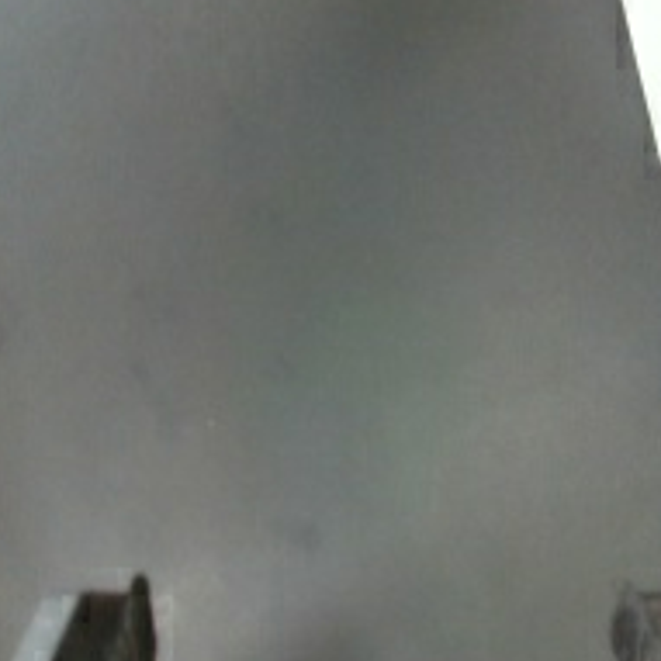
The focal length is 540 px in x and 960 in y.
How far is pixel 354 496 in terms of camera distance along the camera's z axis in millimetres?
155

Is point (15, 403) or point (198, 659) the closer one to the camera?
point (15, 403)

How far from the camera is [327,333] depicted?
0.143 m

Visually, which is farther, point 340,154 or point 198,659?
point 198,659

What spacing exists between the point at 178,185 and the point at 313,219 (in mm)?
33

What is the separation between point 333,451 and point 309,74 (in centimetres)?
5.8

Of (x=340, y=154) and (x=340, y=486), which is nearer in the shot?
(x=340, y=154)

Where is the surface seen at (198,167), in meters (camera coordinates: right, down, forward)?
(-0.031, -0.022, 0.132)

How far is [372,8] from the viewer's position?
0.407 ft

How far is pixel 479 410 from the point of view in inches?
5.89

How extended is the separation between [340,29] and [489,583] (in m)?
0.101

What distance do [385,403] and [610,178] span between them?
65mm

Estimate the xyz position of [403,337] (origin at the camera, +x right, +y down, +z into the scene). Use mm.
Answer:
(19, 1, 144)

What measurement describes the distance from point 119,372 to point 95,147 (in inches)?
1.32

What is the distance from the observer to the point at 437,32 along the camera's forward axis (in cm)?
12.6

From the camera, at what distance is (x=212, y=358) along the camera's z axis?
5.68 inches

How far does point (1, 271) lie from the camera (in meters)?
0.137

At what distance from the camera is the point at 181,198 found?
134mm

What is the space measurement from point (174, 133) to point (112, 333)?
0.035 m

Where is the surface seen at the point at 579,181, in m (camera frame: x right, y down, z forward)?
(0.062, -0.021, 0.135)

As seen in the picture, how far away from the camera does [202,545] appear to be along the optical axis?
15.8 centimetres
